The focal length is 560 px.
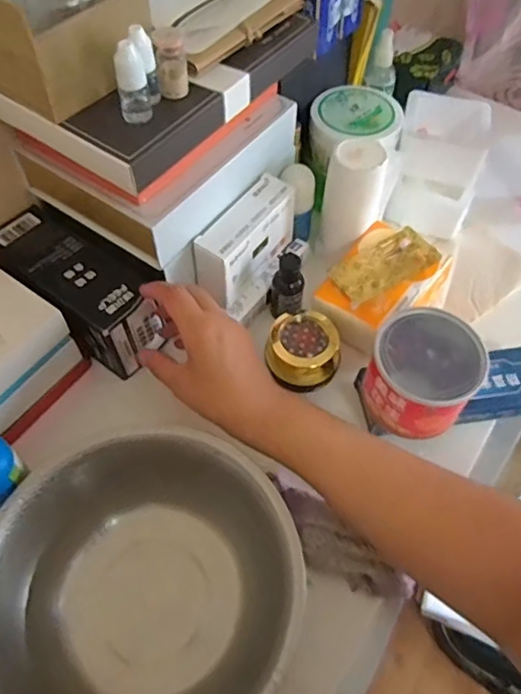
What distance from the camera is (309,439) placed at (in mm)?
406

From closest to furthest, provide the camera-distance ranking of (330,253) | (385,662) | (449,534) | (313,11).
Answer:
1. (449,534)
2. (313,11)
3. (330,253)
4. (385,662)

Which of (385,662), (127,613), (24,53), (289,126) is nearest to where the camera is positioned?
(24,53)

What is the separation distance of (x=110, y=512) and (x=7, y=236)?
0.259 metres

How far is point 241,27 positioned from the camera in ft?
1.385

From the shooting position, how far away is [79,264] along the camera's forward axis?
19.03 inches

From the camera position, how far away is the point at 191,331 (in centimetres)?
41.6

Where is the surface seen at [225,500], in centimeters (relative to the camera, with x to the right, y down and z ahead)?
(-2.6, 11.3, 42.3)

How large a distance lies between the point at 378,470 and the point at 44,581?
9.75 inches

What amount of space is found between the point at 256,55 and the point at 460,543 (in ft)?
1.287

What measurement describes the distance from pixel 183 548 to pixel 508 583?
0.744ft

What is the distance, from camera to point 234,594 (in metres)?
0.429

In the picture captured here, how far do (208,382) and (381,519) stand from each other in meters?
0.153

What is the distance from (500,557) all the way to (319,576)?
0.447 ft

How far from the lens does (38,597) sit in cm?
40.2

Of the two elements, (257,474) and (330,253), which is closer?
(257,474)

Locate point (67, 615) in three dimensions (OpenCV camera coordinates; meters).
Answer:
(-0.135, 0.187, 0.406)

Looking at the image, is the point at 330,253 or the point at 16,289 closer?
the point at 16,289

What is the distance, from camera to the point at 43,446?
2.190 feet

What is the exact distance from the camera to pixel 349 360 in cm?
52.7

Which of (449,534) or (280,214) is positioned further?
(280,214)

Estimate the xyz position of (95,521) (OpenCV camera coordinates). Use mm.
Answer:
(-122, 128, 423)

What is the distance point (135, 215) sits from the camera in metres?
0.431
